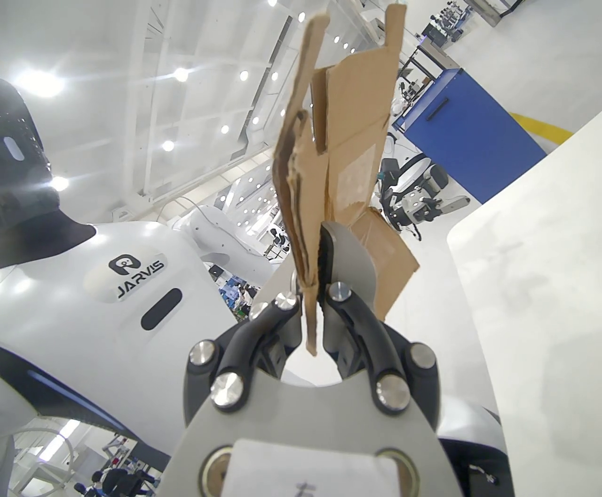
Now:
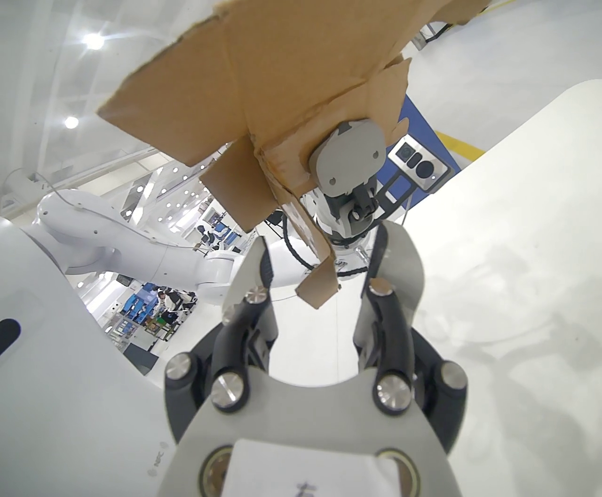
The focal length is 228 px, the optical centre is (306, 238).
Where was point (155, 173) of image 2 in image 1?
[234, 184]
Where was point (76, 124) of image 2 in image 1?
[172, 147]
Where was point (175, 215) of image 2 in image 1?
[250, 220]
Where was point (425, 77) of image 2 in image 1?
[506, 54]
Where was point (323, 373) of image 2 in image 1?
hidden
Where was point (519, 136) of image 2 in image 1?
[598, 124]
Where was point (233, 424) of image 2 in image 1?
on the gripper
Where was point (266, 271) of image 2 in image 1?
moved
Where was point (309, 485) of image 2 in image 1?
on the gripper
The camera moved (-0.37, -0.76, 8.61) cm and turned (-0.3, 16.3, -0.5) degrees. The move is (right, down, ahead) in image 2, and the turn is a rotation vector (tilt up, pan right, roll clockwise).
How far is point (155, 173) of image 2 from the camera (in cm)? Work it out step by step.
Match in image 1: (234, 184)
Lens distortion: too large to triangulate
Depth by eye ≈ 515.5 cm
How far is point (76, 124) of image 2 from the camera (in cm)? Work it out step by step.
Match in image 1: (172, 147)
Lens distortion: too large to triangulate
Depth by eye ≈ 336.2 cm
